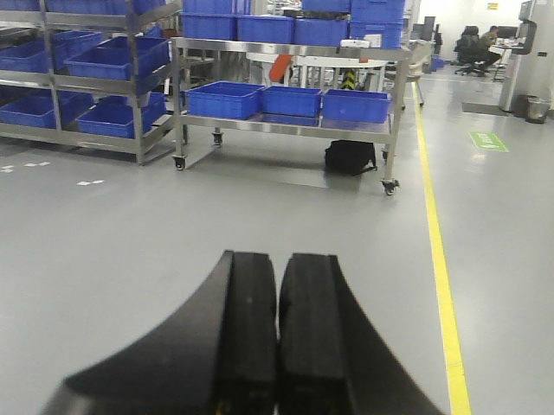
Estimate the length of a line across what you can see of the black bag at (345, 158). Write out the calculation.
True span: about 35.2 cm
Edges: (325, 158), (375, 158)
Span in pixels = 375 - 325 = 50 px
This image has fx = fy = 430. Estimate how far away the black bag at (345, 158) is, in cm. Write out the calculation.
Distance = focal length * true span / span in pixels = 430 * 35.2 / 50 = 302.7 cm
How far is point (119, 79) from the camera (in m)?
2.75
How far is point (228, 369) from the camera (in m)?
0.07
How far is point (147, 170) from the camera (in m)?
2.83
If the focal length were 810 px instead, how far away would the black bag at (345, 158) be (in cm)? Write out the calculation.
Distance = focal length * true span / span in pixels = 810 * 35.2 / 50 = 570.2 cm
